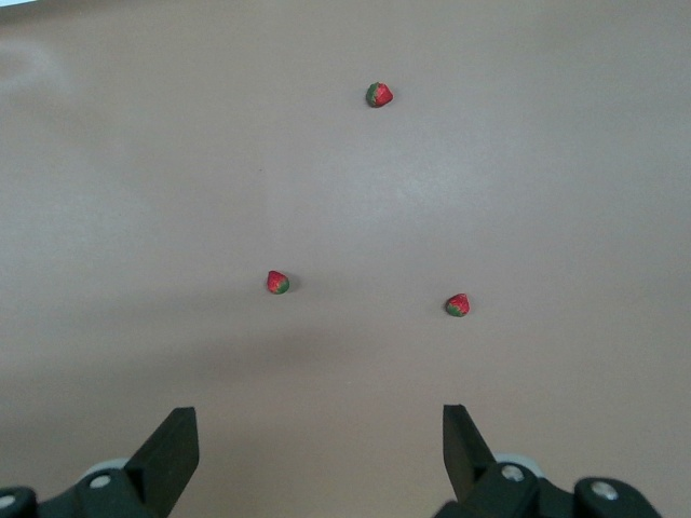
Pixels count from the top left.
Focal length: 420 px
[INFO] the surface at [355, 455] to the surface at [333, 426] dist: 62mm
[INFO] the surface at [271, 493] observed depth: 683mm
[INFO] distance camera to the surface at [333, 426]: 670mm
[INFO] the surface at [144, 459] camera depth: 116mm
